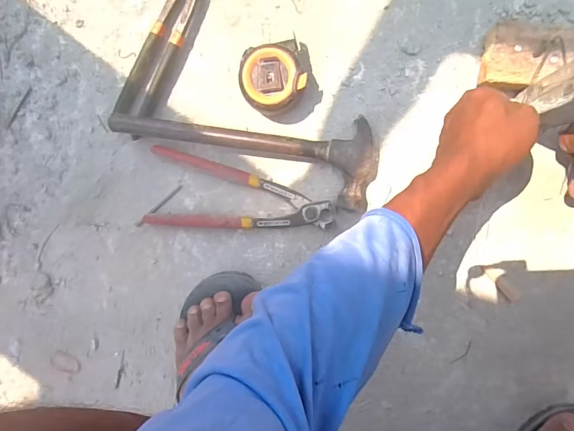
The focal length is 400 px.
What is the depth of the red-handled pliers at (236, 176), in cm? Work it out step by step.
Opposite edges: (152, 147), (333, 221)
True size across the line of sight ≈ 21.9 cm
Size in the image = sqrt((333 - 152)^2 + (221 - 147)^2) = 196 px
Depth = focal length * true size / size in the image = 400 * 21.9 / 196 = 44.7 cm
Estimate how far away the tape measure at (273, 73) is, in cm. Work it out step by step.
Opposite edges: (274, 42), (274, 116)
True size across the line of sight ≈ 7.7 cm
Size in the image = 116 - 42 = 74 px
Depth = focal length * true size / size in the image = 400 * 7.7 / 74 = 41.6 cm
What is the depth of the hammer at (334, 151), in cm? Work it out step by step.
Opposite edges: (110, 116), (366, 200)
True size across the line of sight ≈ 29.0 cm
Size in the image = sqrt((366 - 110)^2 + (200 - 116)^2) = 269 px
Depth = focal length * true size / size in the image = 400 * 29.0 / 269 = 43.1 cm
